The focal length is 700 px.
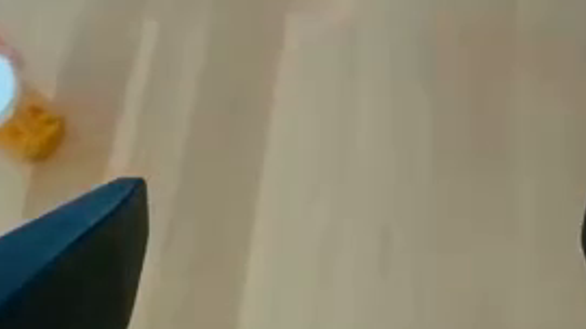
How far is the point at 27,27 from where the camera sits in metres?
0.464

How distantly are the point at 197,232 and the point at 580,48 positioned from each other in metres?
0.242

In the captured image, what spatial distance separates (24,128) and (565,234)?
0.987 ft

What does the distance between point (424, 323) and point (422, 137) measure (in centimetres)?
10.1

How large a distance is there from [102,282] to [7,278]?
1.8cm

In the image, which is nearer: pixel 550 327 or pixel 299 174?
pixel 550 327

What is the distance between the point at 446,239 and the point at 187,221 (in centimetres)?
14.4

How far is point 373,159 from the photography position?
395 millimetres

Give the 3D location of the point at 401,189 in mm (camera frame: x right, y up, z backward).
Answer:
(60, -13, -387)

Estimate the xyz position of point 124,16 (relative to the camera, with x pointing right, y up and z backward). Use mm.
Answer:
(-111, 98, -454)

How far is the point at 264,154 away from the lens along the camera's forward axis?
1.337 ft

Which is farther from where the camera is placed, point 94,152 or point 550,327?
point 94,152

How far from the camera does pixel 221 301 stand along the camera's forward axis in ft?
1.265

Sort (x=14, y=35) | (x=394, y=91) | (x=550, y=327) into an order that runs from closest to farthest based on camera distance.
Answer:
(x=550, y=327) < (x=394, y=91) < (x=14, y=35)

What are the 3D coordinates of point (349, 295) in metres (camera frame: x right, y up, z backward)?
(0.030, -0.068, -0.375)

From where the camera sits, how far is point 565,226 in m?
0.367

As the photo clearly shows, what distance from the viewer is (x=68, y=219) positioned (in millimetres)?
89

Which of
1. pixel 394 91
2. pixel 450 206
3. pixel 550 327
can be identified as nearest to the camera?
pixel 550 327

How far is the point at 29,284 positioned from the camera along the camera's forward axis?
72mm

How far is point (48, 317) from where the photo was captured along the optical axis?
76 millimetres

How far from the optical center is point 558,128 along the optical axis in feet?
1.256

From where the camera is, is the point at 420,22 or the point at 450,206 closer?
the point at 450,206
